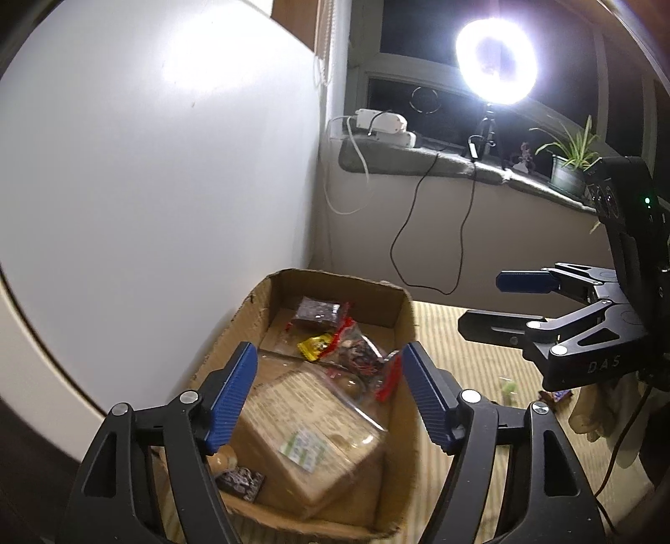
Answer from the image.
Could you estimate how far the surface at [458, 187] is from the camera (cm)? 53.8 centimetres.
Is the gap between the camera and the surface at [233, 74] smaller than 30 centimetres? Yes.
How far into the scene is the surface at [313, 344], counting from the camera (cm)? 26.9 centimetres.
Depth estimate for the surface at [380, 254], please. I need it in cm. 65.2 centimetres.
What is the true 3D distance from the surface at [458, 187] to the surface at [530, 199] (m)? 0.222 metres.
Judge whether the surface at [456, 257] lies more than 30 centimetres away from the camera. Yes.
